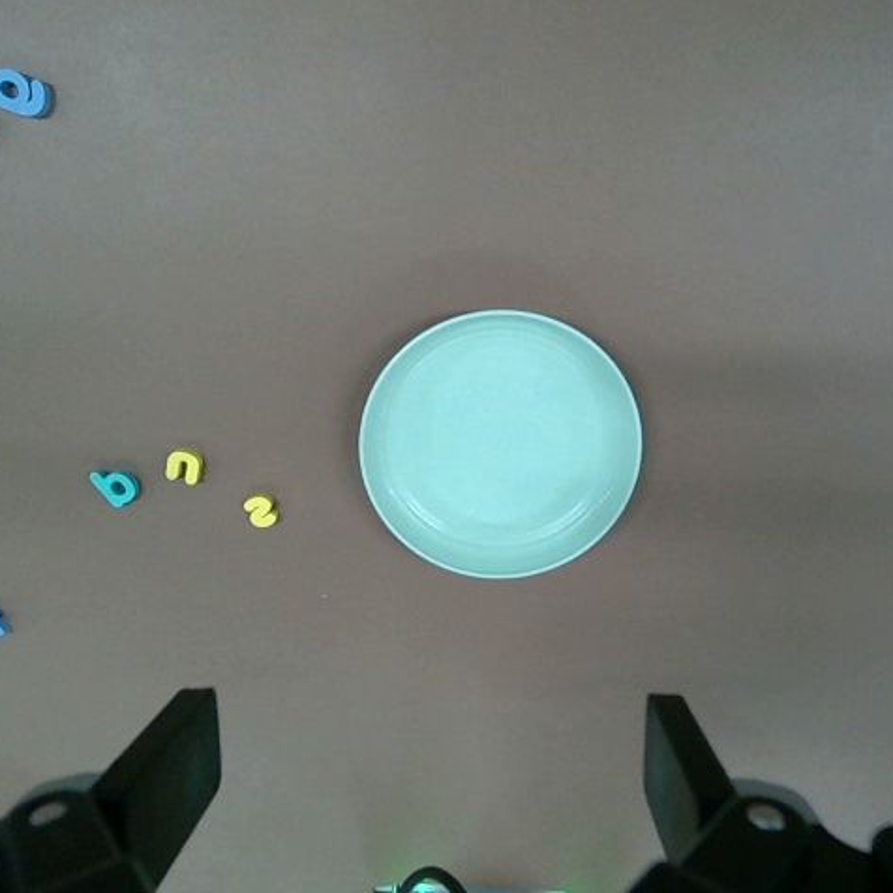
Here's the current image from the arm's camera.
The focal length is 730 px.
Judging by the wrist camera, the tool tip reaches alignment with the blue plate at column 501, row 423 by moving up.
To line up with the blue plate at column 501, row 423, the gripper must shift right.
Moving straight along its axis, the tool tip reaches the level of the blue plate at column 501, row 423 after 368 mm.
